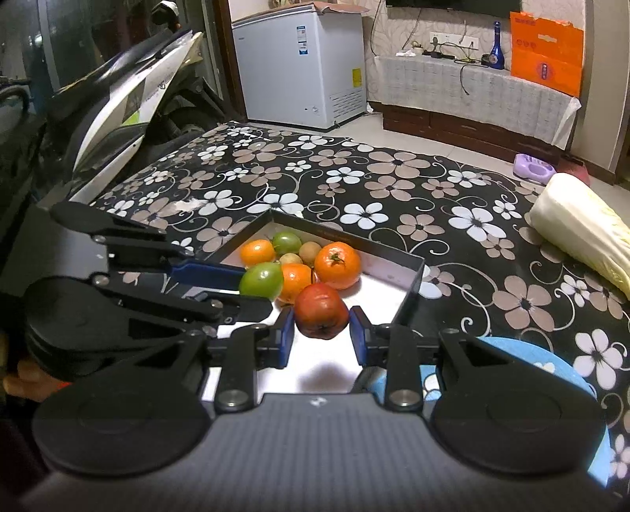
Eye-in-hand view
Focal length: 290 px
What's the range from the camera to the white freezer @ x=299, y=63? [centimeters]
159.6 centimeters.
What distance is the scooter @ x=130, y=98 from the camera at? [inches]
32.5 inches.
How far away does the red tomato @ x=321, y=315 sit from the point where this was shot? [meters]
0.138 meters.
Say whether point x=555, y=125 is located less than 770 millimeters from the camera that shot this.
No.
